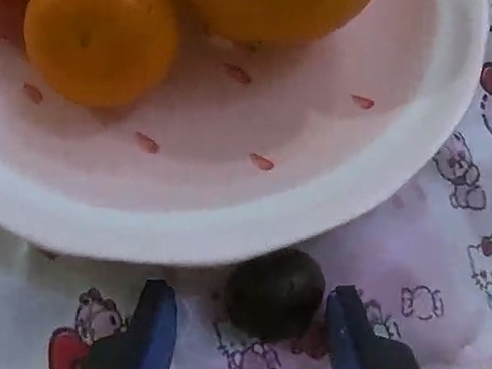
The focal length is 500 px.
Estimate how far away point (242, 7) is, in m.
0.119
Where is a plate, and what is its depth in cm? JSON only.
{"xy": [247, 155], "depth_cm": 13.8}
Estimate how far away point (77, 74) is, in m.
0.120
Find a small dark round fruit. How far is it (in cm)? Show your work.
Position in the image: (274, 296)
Opposite edges: (225, 302), (324, 289)
Size in pixels = √((324 − 225)² + (302 − 289)²) = 100 px
True size ≈ 2.6 cm
Distance from the camera = focal length × true size / size in pixels = 500 × 2.6 / 100 = 13.0 cm
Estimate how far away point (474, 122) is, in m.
0.153
